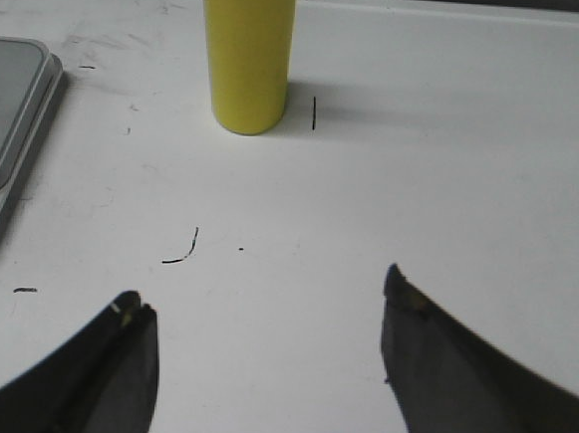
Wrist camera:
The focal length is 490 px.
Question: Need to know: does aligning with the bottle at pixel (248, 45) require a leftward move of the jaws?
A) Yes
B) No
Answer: A

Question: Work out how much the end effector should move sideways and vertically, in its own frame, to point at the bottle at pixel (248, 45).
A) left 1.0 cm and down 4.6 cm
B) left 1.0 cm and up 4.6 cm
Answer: B

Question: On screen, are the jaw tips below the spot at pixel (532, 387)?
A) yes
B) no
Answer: B

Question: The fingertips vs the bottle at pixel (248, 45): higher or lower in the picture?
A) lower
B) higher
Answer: A

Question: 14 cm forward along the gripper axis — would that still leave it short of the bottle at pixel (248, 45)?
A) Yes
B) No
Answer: A

